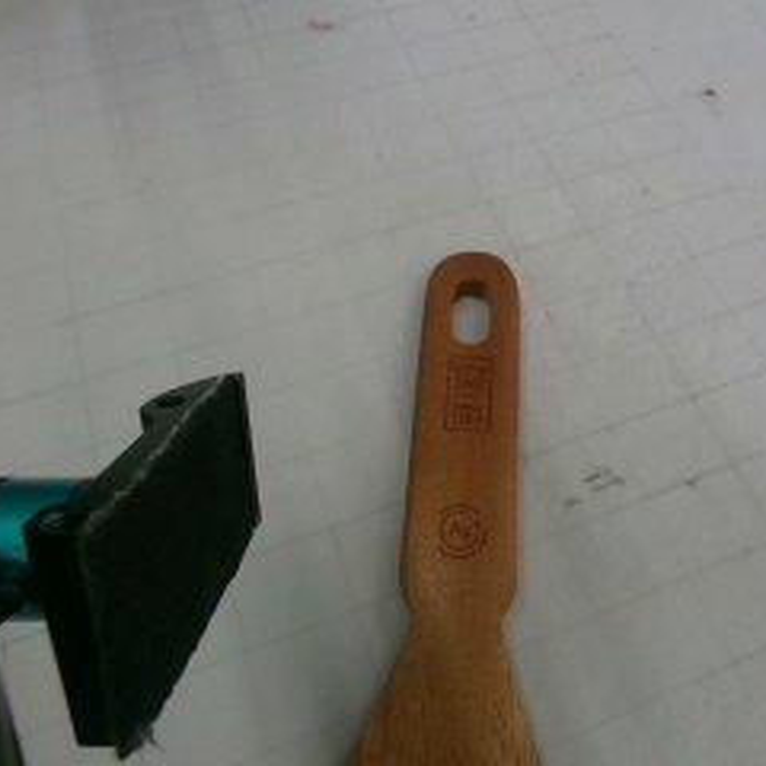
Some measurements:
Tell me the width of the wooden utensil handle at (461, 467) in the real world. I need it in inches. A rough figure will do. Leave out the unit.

1

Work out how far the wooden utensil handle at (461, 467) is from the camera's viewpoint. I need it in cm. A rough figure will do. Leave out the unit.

16

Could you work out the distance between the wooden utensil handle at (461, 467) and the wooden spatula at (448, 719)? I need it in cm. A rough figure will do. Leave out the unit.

5

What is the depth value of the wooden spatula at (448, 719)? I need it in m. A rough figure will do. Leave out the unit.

0.13

